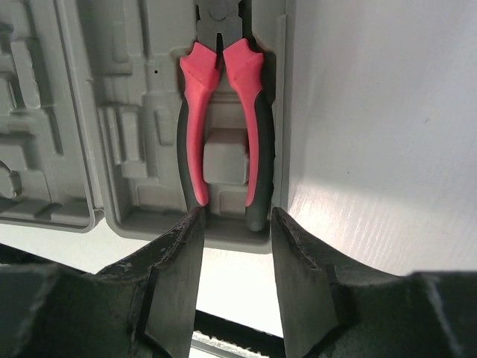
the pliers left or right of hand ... Left
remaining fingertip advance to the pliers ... 0.058 meters
